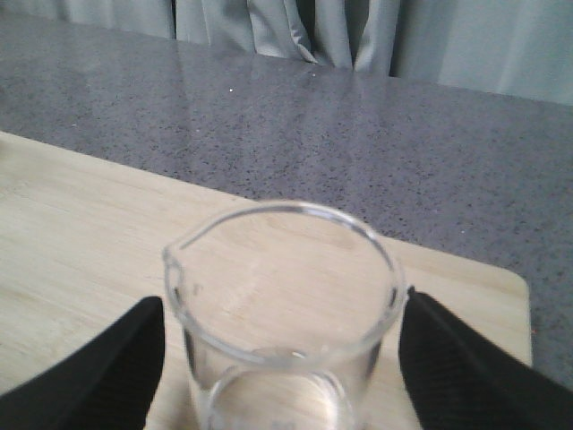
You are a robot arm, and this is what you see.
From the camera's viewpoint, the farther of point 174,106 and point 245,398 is point 174,106.
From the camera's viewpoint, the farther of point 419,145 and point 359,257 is point 419,145.
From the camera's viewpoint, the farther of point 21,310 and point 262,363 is point 21,310.
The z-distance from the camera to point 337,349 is 14 cm.
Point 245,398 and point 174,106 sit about 30 cm from each other.
